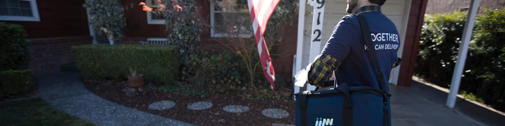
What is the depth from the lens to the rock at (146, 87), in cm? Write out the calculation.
Edges: (137, 90), (156, 87)
True span across the view ≈ 37.2 cm
Span in the image = √((156 - 137)² + (90 - 87)²) = 19 px
Focal length ≈ 230 px
Depth = focal length · true span / span in the image = 230 · 37.2 / 19 = 450.3 cm
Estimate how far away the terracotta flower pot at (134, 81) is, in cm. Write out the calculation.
Edges: (127, 81), (144, 81)
True span across the view ≈ 34.5 cm
Span in the image = 144 - 127 = 17 px
Depth = focal length · true span / span in the image = 230 · 34.5 / 17 = 466.8 cm
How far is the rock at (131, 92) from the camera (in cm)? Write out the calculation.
Edges: (122, 90), (138, 94)
True span across the view ≈ 31.5 cm
Span in the image = √((138 - 122)² + (94 - 90)²) = 16 px
Depth = focal length · true span / span in the image = 230 · 31.5 / 16 = 452.8 cm
